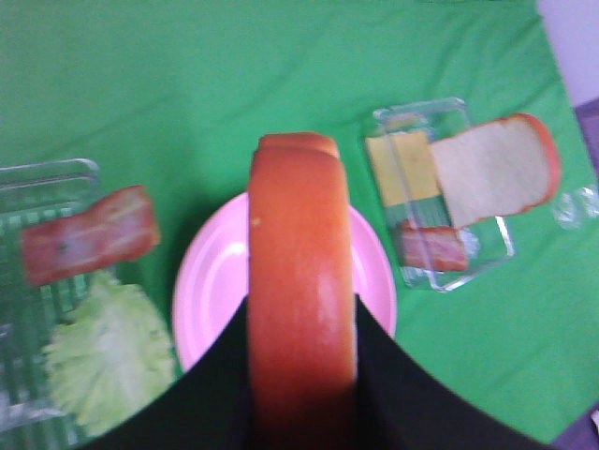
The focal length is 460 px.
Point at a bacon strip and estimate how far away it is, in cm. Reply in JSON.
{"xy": [117, 230], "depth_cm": 29.3}
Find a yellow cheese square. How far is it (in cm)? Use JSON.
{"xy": [410, 145], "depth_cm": 54.1}
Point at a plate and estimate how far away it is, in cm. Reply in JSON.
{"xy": [211, 286], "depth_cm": 37.5}
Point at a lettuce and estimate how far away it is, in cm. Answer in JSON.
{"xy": [109, 352], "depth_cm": 31.5}
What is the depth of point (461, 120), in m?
0.580
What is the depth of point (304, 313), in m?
0.076
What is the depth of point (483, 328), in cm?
53.7
